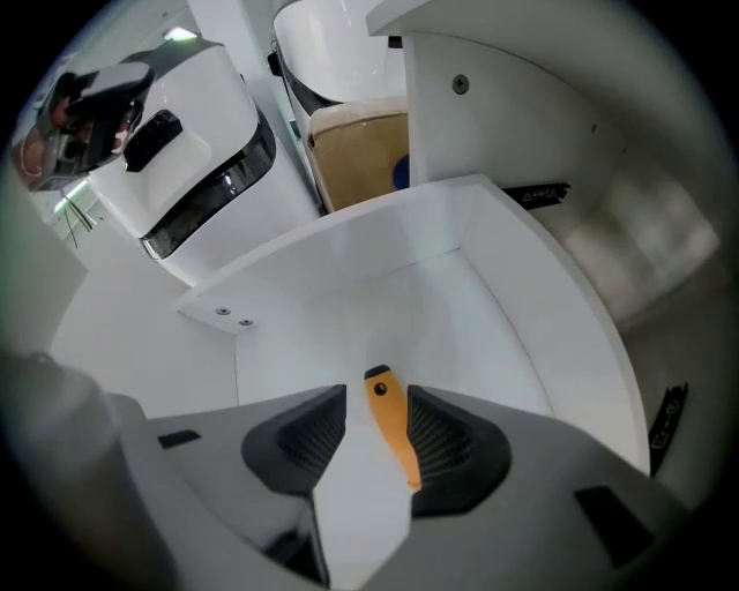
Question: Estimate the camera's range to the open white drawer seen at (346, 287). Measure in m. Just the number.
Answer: 0.186

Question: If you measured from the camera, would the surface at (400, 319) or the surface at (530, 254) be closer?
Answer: surface at (530, 254)

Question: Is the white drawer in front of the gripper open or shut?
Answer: Open

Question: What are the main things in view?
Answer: A white drawer, an orange-handled object, gripper fingers, and white and black robot-like machines

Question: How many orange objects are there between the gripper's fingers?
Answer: One

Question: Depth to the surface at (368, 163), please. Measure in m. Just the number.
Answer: 0.203

